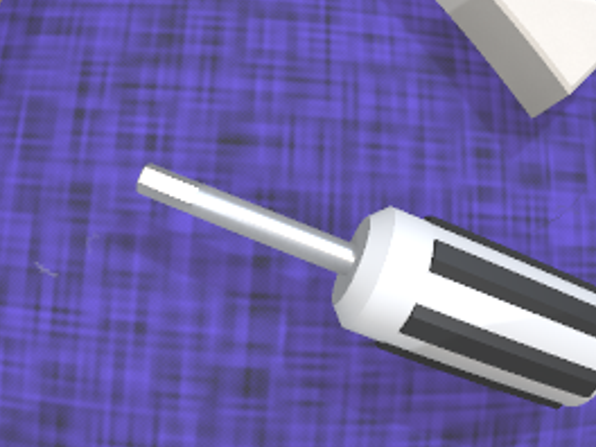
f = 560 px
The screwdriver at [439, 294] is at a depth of 8.4 centimetres.
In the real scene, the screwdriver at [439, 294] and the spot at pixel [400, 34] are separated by 5.9 centimetres, point to point.
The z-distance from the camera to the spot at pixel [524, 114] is 11.6 centimetres.
